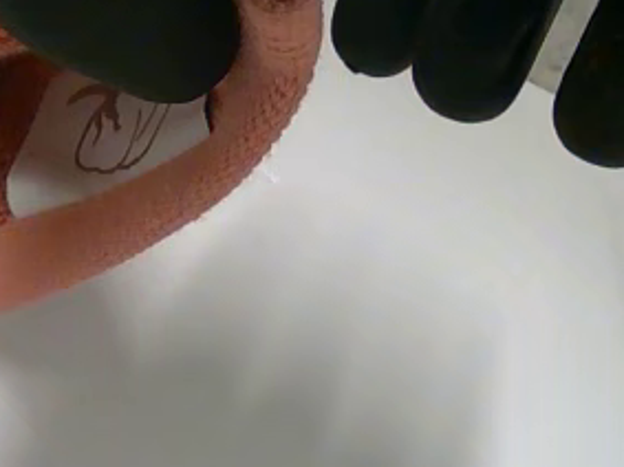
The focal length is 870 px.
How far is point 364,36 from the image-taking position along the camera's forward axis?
0.149 m

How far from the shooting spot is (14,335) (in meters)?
0.191

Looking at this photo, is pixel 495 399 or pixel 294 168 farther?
pixel 294 168

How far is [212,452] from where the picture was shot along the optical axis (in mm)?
191

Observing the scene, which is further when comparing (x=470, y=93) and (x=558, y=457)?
(x=558, y=457)

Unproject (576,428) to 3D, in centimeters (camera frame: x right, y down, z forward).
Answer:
(7.9, 5.8, 26.4)

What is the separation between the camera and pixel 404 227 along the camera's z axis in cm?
32.7

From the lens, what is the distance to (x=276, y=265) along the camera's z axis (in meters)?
0.265

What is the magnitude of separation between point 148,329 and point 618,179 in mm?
379

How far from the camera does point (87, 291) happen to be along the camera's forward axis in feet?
0.704

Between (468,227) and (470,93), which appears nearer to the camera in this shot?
(470,93)

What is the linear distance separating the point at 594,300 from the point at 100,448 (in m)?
0.231

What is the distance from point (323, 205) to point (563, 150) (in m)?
0.252

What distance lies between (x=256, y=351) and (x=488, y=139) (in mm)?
277

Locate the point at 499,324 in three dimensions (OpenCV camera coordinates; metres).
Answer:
(0.063, 0.030, 0.296)

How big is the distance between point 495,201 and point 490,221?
26mm

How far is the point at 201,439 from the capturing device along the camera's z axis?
0.631 ft

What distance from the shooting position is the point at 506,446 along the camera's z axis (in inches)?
9.46

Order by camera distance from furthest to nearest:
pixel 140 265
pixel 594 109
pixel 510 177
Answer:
pixel 510 177 > pixel 140 265 > pixel 594 109

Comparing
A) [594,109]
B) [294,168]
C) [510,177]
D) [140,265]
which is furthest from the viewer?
[510,177]

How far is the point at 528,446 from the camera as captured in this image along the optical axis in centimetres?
24.5

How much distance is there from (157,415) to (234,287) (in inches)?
2.34

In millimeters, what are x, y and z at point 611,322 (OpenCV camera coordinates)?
(116, 34, 338)
